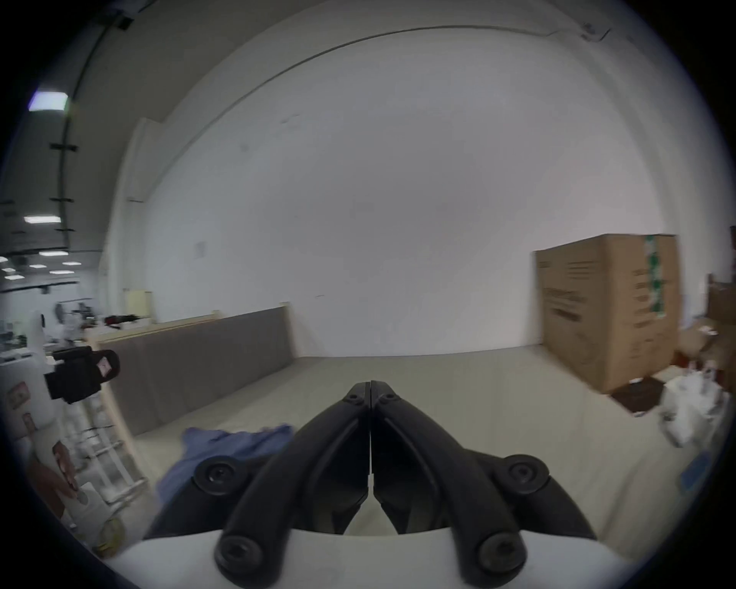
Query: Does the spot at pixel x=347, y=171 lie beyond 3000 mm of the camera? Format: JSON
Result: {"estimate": false}
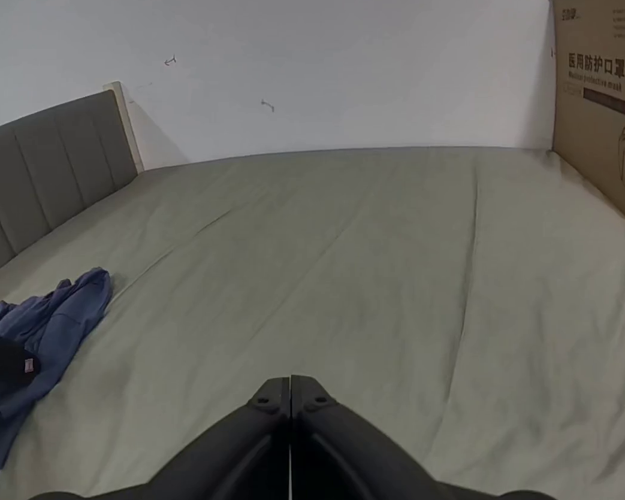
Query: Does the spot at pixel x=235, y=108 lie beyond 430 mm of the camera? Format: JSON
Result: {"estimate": true}
